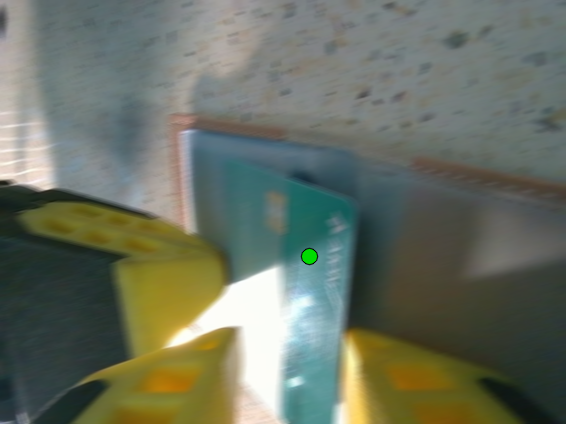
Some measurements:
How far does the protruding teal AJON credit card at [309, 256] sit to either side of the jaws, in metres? right by 0.006
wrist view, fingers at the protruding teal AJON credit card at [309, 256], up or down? up
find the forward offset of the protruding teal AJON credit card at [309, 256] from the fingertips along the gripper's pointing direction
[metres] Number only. 0.012
